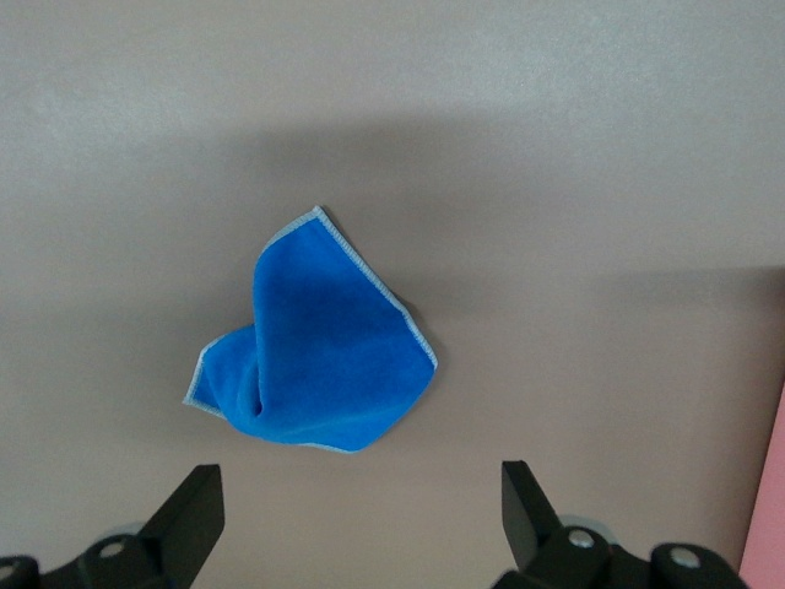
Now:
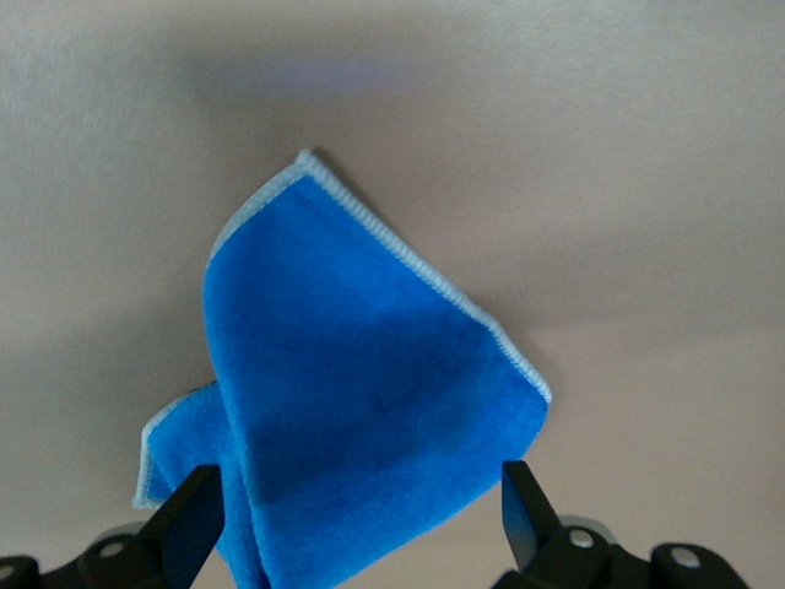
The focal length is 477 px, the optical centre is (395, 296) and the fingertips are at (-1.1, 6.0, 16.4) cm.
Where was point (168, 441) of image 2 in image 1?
[216, 356]
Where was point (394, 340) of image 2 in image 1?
[348, 310]
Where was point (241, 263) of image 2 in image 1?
[276, 257]
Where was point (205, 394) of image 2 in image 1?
[243, 331]
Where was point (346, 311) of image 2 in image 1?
[326, 291]
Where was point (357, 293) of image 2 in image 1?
[334, 283]
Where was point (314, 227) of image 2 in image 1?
[317, 245]
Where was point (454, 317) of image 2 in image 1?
[383, 303]
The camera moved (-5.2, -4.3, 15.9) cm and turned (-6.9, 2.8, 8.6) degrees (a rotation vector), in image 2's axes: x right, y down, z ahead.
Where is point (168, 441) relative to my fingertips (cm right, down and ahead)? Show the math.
In image 1: (216, 356)
Lens distortion: small
Corrected for the turn = (216, 356) rotated by (6.9, -2.8, -8.6) degrees = (198, 327)
Shift in y = 327 - 441 = -114 px
Pixels from centre = 327 - 296 = 31 px
Depth = (focal length × move down - pixels from centre × move ahead) / shift = (477 × (-4.3) - 31 × 15.9) / (-114) = (-2051.1 - 492.9) / (-114) = -2544 / (-114) = 22.3 cm
Right of the camera = (x - centre x) × depth / focal length = (168 - 395) × 22.3 / 477 = -10.6 cm
Down from the camera = (y - centre y) × depth / focal length = (441 - 296) × 22.3 / 477 = 6.8 cm
From the fingertips = (right, down, depth) - fingertips = (-10.6, 6.8, 22.3) - (-1.1, 6.0, 16.4) = (-9.5, 0.8, 5.9) cm
Is that point where the fingertips would close? no
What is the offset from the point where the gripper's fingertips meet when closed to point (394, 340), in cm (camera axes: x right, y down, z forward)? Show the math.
In image 1: (348, 310)
Lens distortion: small
Corrected for the turn = (348, 310) rotated by (6.9, -2.8, -8.6) degrees = (323, 261)
Shift in y = 261 - 340 = -79 px
Pixels from centre = 261 - 296 = -35 px
Depth = (focal length × move down - pixels from centre × move ahead) / shift = (477 × (-4.3) - (-35) × 15.9) / (-79) = (-2051.1 - (-556.5)) / (-79) = -1494.6 / (-79) = 18.9 cm
Right of the camera = (x - centre x) × depth / focal length = (394 - 395) × 18.9 / 477 = 0.0 cm
Down from the camera = (y - centre y) × depth / focal length = (340 - 296) × 18.9 / 477 = 1.7 cm
From the fingertips = (right, down, depth) - fingertips = (0.0, 1.7, 18.9) - (-1.1, 6.0, 16.4) = (1.1, -4.3, 2.5) cm
Is that point where the fingertips would close? no
